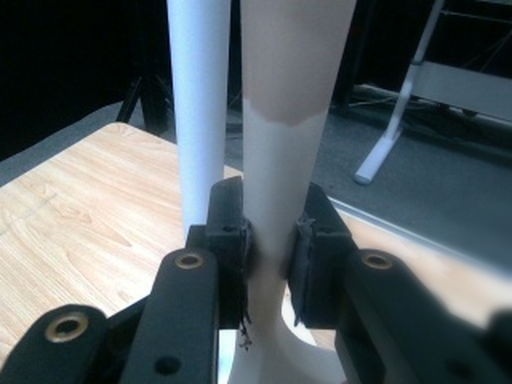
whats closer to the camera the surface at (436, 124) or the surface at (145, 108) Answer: The surface at (145, 108).
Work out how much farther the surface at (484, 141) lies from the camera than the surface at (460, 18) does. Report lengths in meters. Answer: 0.30 meters.
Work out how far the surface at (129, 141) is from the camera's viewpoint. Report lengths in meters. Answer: 0.57 meters.
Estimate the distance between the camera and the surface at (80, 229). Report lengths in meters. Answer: 0.43 meters.
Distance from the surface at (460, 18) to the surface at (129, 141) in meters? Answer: 1.57 meters.
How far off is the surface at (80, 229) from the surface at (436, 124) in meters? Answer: 1.93 meters.
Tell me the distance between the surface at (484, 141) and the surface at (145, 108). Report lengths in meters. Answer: 1.68 meters.
